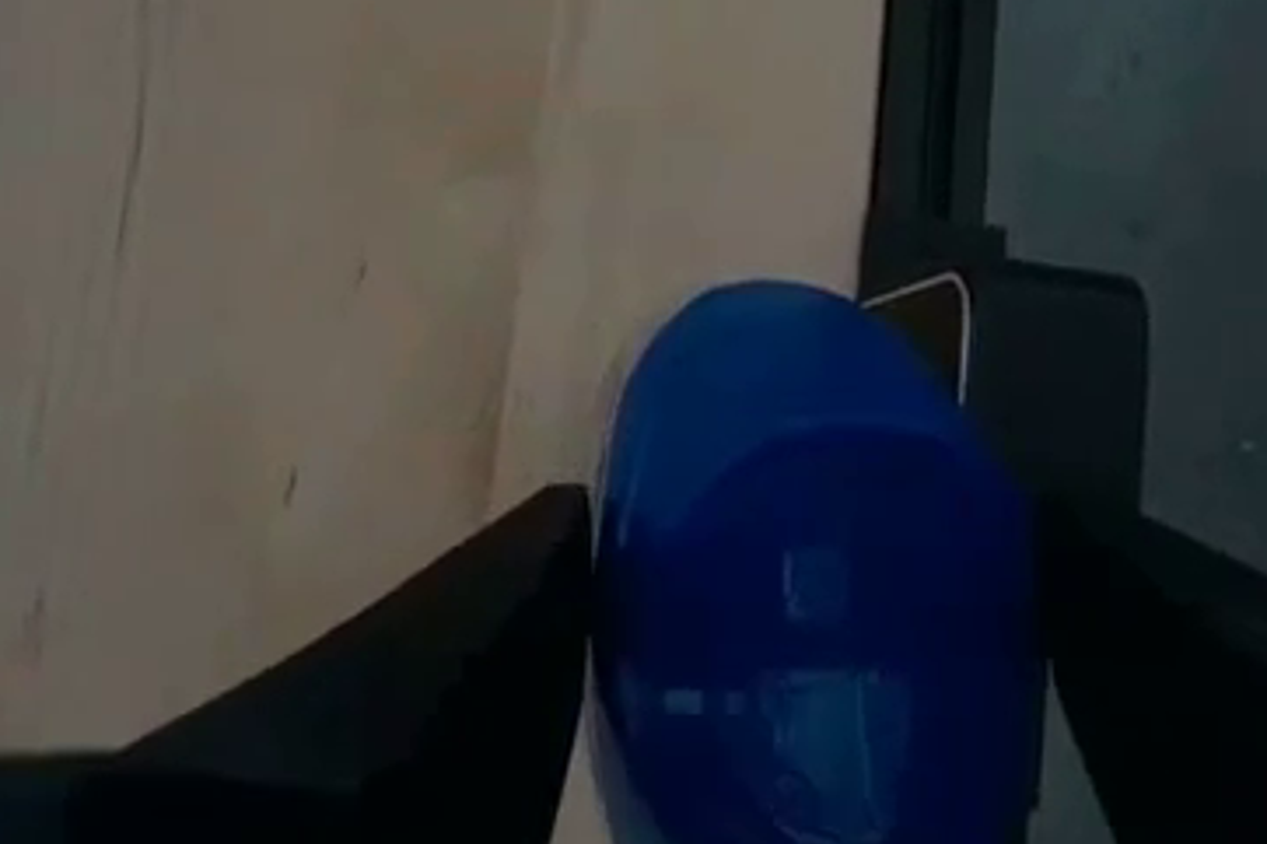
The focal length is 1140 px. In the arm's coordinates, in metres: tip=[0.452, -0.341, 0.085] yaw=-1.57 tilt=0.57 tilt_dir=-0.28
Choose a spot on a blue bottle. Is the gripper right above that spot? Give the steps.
Blue bottle: at (806, 597)
Spot straight below the gripper: (829, 544)
Error right in the picture ≈ -0.006 m
Error up in the picture ≈ -0.005 m
Picture right, in the arm's axes = (cos(yaw), sin(yaw)) = (cos(-1.57), sin(-1.57)) = (0.001, -1.000)
Picture up, in the arm's axes = (-sin(yaw), cos(yaw)) = (1.000, 0.001)
Move = error right × picture right + error up × picture up = -0.006 × (0.001, -1.000) + (-0.005) × (1.000, 0.001) = (-0.005, 0.006) m
Target = tip + move = (0.452, -0.341) + (-0.005, 0.006) = (0.447, -0.335) m
Length of the move = √((-0.005)² + 0.006²) = 0.008 m
Lined up (within 0.02 m)? 0.008 < 0.02, so yes
